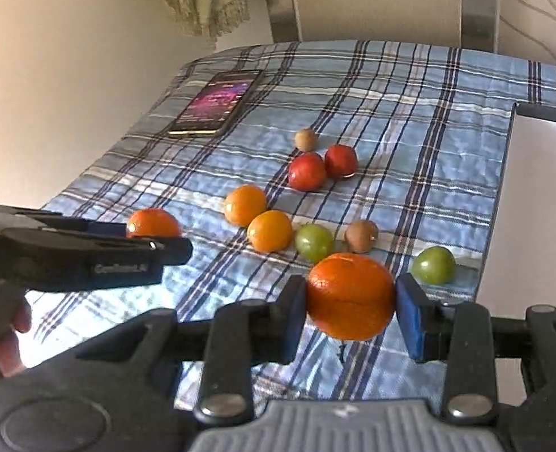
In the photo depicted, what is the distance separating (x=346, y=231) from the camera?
30.2cm

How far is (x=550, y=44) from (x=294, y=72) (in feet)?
1.350

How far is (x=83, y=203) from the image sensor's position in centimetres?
42.3

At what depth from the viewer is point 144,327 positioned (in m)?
0.085

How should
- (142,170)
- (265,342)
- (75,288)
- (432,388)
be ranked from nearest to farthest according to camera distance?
(265,342), (75,288), (432,388), (142,170)

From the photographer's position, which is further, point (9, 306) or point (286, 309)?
point (9, 306)

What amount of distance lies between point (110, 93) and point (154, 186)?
29.6cm

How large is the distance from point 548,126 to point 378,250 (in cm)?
21.3

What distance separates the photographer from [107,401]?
5.9cm

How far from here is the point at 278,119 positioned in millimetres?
471

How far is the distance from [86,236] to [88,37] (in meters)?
0.492

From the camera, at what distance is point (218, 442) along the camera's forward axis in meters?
0.053

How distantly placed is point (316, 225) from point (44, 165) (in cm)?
46.0

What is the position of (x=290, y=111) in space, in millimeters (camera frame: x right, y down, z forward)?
(13, -133, 478)

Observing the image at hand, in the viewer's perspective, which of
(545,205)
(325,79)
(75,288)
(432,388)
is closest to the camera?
(75,288)

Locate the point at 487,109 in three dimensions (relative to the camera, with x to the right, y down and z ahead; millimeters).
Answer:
(229, -127, 410)

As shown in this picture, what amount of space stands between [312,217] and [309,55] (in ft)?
1.029

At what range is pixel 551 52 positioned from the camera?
20.61 inches

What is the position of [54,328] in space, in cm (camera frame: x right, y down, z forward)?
(-18.1, 8.4, 29.6)

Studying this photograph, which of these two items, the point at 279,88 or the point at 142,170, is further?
the point at 279,88

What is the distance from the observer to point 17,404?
0.055 meters

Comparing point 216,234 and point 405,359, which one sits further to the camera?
point 216,234

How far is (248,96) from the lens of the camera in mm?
527
